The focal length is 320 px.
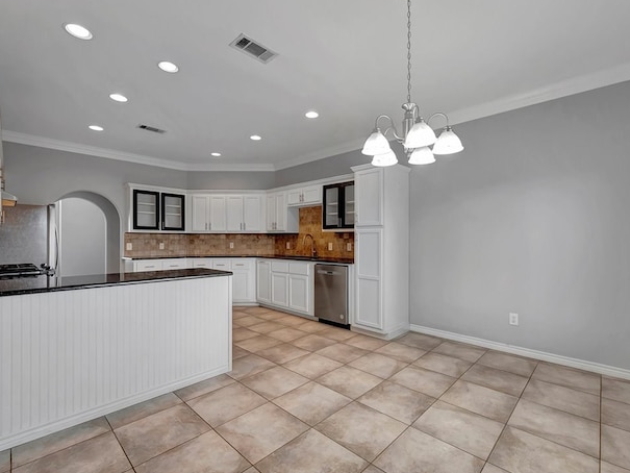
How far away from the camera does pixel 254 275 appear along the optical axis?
19.4 feet

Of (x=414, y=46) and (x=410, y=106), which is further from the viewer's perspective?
(x=414, y=46)

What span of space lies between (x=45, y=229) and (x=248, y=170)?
3344 mm

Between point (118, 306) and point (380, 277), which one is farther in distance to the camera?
point (380, 277)

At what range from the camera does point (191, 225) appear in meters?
6.07

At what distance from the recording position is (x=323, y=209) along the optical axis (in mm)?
5014

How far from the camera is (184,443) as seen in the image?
1973 mm

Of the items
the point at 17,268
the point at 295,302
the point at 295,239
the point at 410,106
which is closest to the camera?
the point at 410,106

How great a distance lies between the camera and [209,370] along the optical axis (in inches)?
114

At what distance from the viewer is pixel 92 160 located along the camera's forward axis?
5.16 metres

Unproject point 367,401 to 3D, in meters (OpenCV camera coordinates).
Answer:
(0.41, 1.29, 2.47)

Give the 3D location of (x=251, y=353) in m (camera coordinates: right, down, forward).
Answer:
(-0.70, 1.29, 3.50)

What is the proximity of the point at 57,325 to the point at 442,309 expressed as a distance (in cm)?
381

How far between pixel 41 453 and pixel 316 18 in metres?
3.21

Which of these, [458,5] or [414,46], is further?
[414,46]

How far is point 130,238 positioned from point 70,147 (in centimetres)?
163

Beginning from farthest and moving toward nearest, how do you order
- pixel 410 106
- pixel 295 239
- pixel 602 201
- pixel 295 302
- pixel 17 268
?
pixel 295 239 → pixel 295 302 → pixel 17 268 → pixel 602 201 → pixel 410 106

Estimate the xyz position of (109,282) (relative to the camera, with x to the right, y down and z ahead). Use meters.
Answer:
(-1.48, 0.33, 2.30)

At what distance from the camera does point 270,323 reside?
475 centimetres

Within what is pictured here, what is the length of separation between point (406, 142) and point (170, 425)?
7.92 ft

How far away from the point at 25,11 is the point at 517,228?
14.7ft

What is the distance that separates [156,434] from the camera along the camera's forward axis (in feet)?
6.75

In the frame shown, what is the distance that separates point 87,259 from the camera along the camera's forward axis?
6714 millimetres
